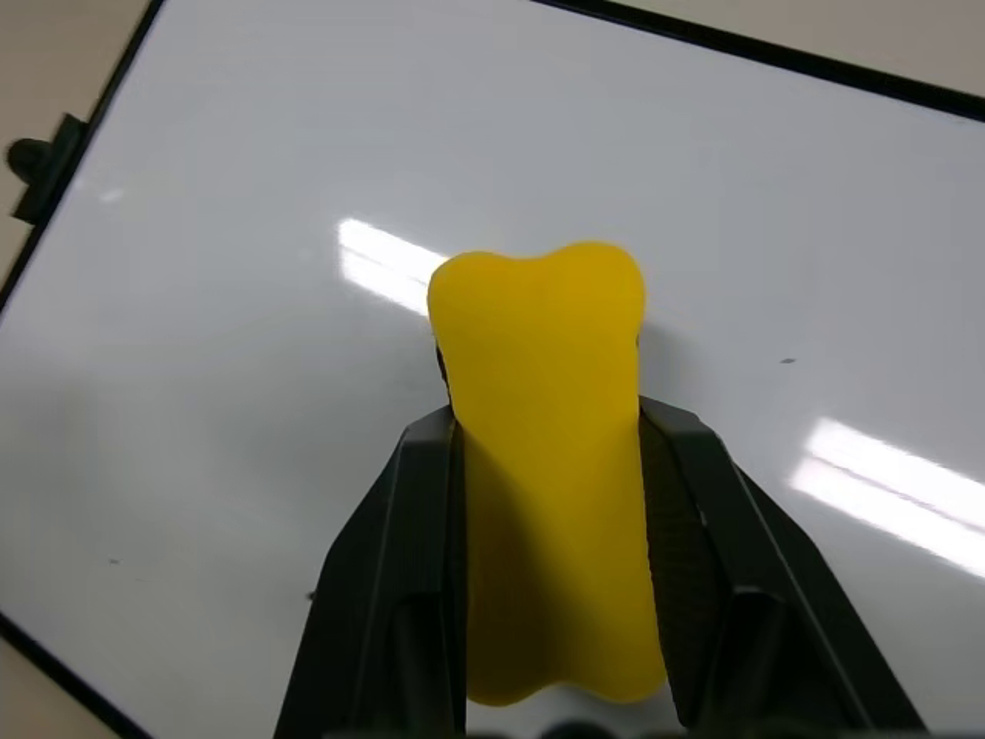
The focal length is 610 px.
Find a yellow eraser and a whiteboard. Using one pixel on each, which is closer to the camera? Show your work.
Yellow eraser: at (534, 334), depth ≈ 9.3 cm
Whiteboard: at (271, 299), depth ≈ 14.7 cm
Depths: 9.3 < 14.7
Closer: yellow eraser
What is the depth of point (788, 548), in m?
0.066
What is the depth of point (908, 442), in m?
0.114
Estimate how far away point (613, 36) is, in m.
0.139
